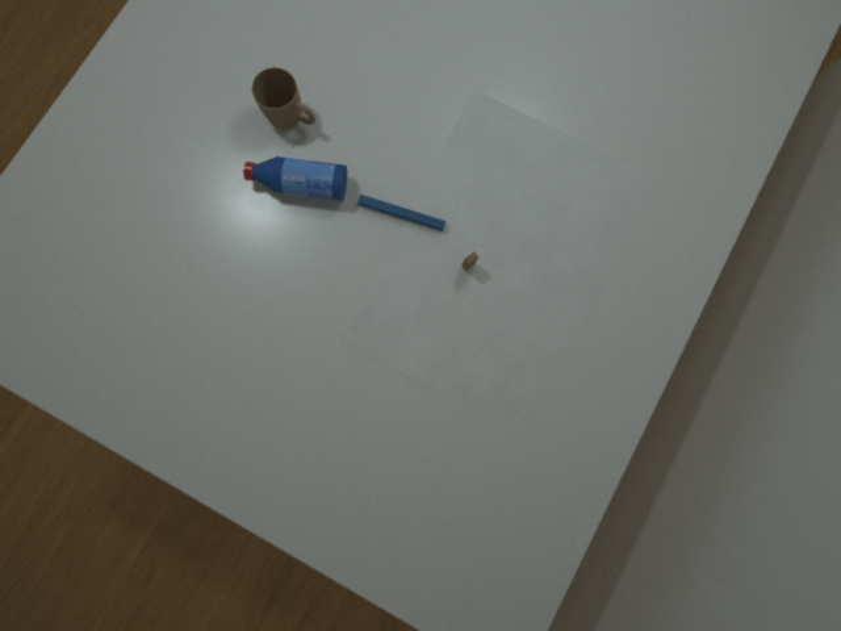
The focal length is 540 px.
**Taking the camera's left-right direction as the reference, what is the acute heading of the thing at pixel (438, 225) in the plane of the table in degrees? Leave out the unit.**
17

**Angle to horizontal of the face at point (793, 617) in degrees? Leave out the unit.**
90

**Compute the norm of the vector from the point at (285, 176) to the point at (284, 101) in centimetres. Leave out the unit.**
16

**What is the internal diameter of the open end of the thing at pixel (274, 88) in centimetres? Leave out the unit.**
7

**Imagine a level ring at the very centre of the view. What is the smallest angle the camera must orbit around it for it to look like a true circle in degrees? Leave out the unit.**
9

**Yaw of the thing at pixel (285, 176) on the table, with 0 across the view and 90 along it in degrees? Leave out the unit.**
7

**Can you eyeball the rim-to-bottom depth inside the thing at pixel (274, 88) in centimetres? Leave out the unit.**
8

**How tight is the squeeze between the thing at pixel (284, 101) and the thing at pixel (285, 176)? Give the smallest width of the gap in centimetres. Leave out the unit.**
6

